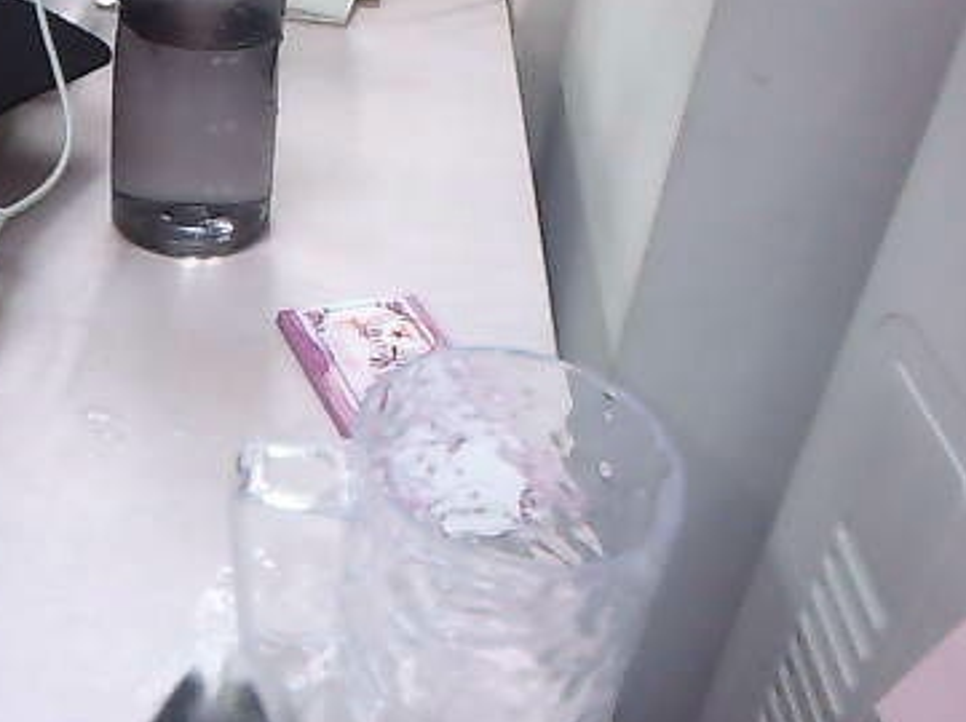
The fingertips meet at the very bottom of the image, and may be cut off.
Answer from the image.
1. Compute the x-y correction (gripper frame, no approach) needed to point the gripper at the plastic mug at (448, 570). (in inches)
right: 1.4 inches, then down: 4.5 inches
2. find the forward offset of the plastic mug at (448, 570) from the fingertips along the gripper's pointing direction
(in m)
roughly 0.130 metres
